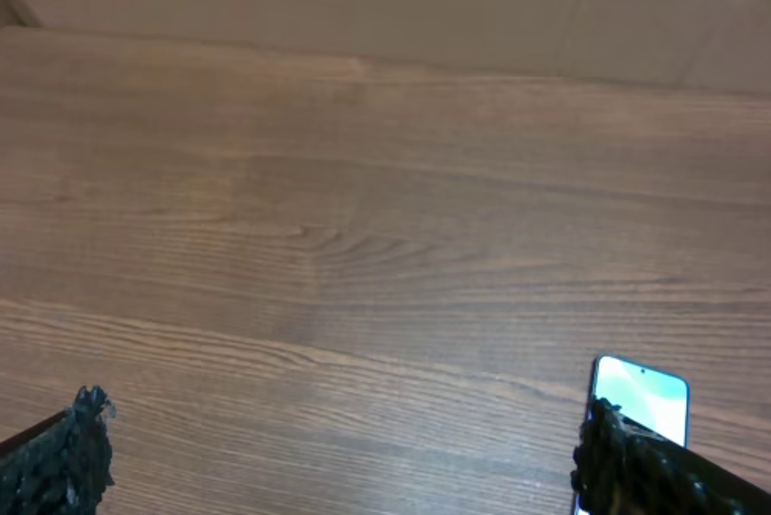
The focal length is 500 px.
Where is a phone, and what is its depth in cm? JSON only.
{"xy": [650, 392], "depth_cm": 41.5}
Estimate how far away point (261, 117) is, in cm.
57.9
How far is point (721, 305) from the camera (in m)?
0.457
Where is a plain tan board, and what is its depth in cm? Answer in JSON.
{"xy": [449, 22], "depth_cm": 56.4}
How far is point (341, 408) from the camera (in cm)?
42.5
